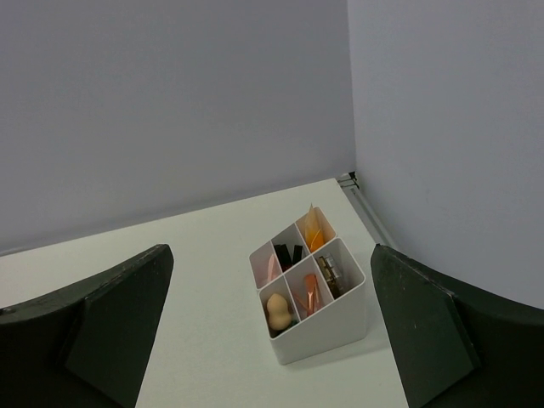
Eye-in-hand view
Operator: The point at (172,376) is it farther from camera than the point at (161,104)?
Robot: No
Operator: Distance between the point at (365,120) and the point at (172,376) please
Tell me briefly.
Robot: Around 0.655 meters.
Operator: Need depth of the point at (350,106) from the camera. Tell me briefly.
Robot: 0.847 meters.
Operator: quick q: the point at (53,104) under 0.3 meters from the cam?
Robot: No
Operator: Give the depth of the point at (186,280) relative to the camera. Tell me briefly.
Robot: About 0.692 meters from the camera.
Operator: Estimate the distance from the camera to the point at (365,120). Tell me briefly.
Robot: I'd estimate 0.785 meters.
